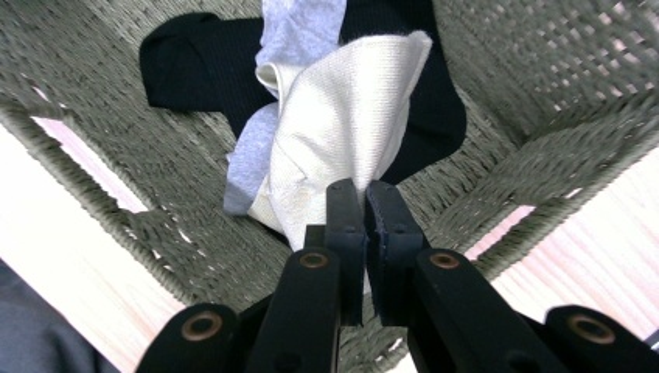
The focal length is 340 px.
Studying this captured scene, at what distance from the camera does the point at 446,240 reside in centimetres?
23.0

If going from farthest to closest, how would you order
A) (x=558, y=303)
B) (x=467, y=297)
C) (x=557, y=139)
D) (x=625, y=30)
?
(x=558, y=303)
(x=557, y=139)
(x=625, y=30)
(x=467, y=297)

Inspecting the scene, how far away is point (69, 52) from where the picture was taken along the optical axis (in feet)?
0.91

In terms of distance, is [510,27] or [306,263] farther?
[510,27]

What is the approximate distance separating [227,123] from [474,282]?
248 mm

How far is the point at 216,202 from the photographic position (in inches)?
11.08

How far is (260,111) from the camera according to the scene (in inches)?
10.02

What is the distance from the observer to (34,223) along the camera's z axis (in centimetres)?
29.5

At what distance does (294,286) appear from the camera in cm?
6.4

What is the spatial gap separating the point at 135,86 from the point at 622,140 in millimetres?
328

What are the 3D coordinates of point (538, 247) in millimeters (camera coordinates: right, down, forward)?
(174, 51, 278)

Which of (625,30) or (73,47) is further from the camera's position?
(73,47)

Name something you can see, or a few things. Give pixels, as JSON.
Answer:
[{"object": "cream sock", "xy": [342, 123]}]

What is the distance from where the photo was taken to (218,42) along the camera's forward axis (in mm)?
253

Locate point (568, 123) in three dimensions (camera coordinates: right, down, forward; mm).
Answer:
(162, -42, 227)

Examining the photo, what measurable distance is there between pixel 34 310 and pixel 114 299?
0.07 metres

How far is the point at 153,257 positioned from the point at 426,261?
15.1 centimetres

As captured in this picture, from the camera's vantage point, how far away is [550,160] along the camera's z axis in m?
0.20
